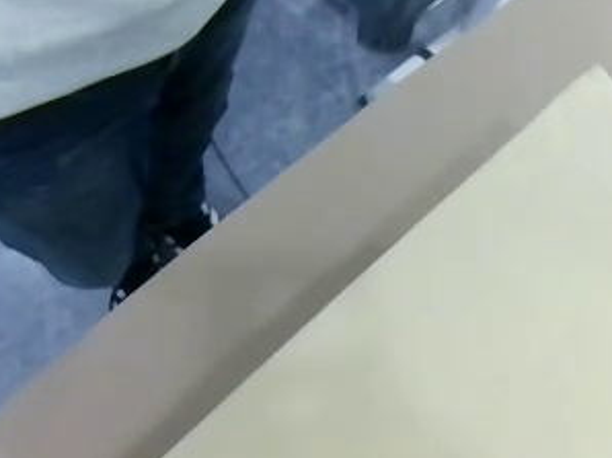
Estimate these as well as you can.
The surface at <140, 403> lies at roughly 0.336 meters from the camera.
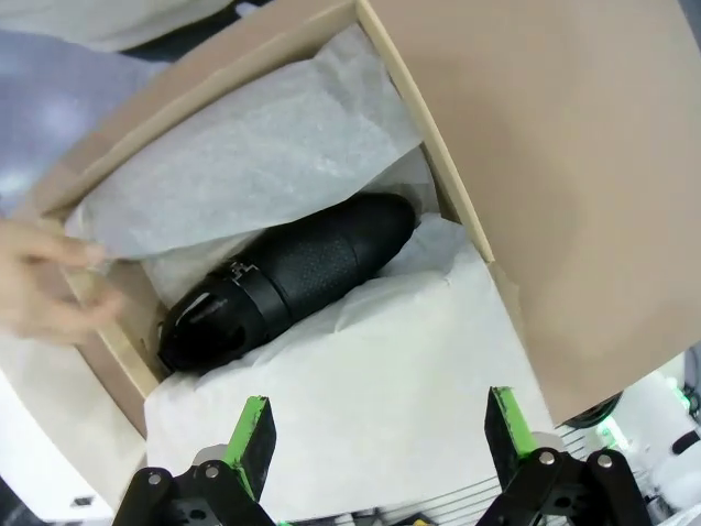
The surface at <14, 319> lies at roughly 0.205 meters from the camera.
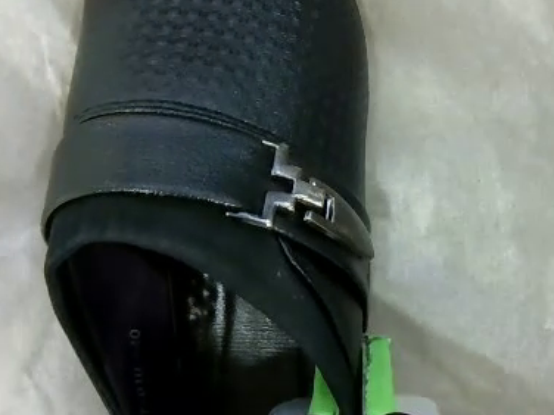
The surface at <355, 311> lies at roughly 0.129 meters from the camera.
